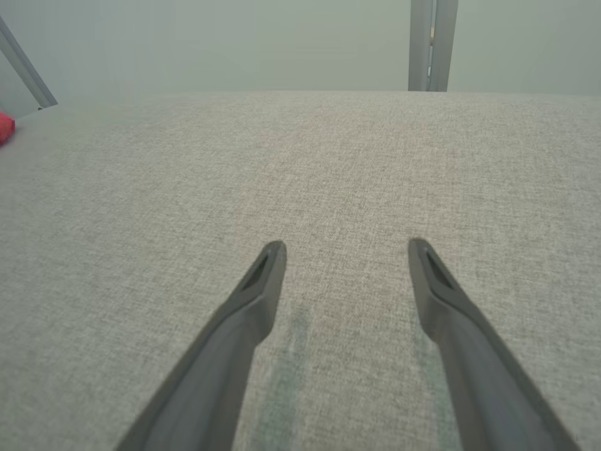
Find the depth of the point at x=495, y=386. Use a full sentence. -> The depth of the point at x=495, y=386 is 58mm.
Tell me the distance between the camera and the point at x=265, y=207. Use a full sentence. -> The point at x=265, y=207 appears at a camera distance of 178mm.
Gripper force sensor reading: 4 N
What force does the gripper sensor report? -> The gripper force sensor reports 4 N.
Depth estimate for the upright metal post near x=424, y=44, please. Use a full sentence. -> Relative to the camera, the upright metal post near x=424, y=44 sits at a depth of 514mm.
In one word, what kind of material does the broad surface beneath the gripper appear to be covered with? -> Fabric
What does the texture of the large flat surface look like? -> It has a fine, speckled, woven-looking texture.
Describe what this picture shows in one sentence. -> Two dark gripper fingers reach over a mostly empty grey surface, with a pale wall and metal posts behind it and a bit of something red at the left edge.
